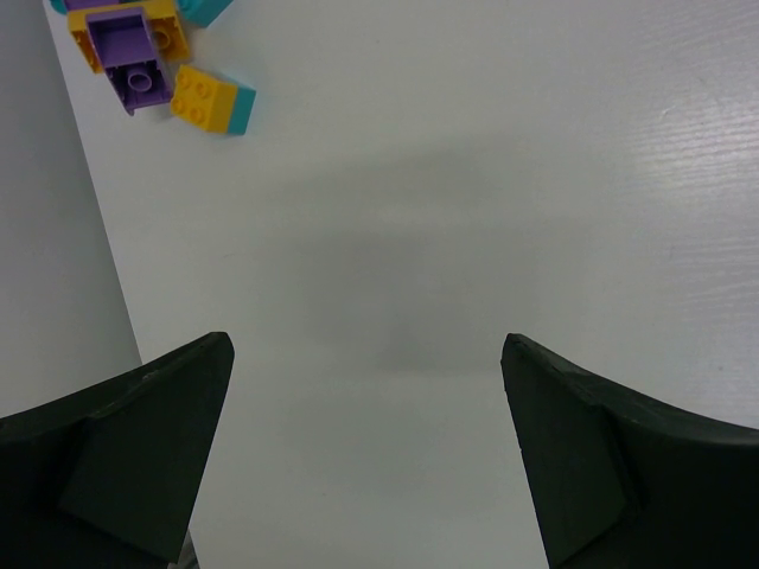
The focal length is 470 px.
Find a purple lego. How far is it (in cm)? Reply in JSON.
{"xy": [120, 32], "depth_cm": 26.6}
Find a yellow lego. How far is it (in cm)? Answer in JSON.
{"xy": [204, 100], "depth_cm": 28.4}
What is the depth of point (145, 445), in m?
0.10
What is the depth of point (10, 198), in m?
0.41
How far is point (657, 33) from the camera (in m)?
0.22
